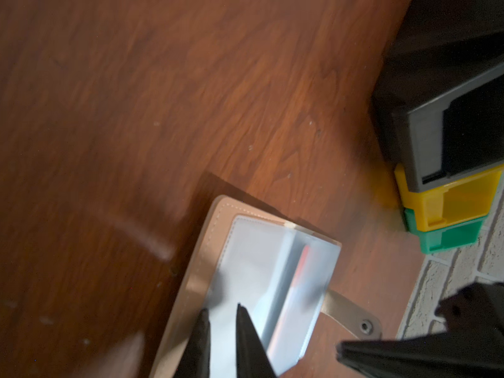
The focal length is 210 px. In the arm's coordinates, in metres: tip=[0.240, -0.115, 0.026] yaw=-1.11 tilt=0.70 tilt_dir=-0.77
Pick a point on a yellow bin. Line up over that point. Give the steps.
Yellow bin: at (459, 201)
Spot straight below the gripper: (213, 301)
Offset right in the picture ≈ 0.346 m
Offset up in the picture ≈ -0.005 m (measured parallel to the ground, though from here the point appears above the landing spot)
Picture right, in the arm's axes = (cos(yaw), sin(yaw)) = (cos(-1.11), sin(-1.11)) = (0.445, -0.896)
Picture up, in the arm's axes = (-sin(yaw), cos(yaw)) = (0.896, 0.445)
Move = offset right × picture right + offset up × picture up = 0.346 × (0.445, -0.896) + (-0.005) × (0.896, 0.445) = (0.149, -0.312) m
Target = tip + move = (0.240, -0.115) + (0.149, -0.312) = (0.389, -0.427) m
Length of the move = √(0.149² + (-0.312)²) = 0.346 m
Already lined up (within 0.02 m)? 0.346 ≥ 0.02, so no
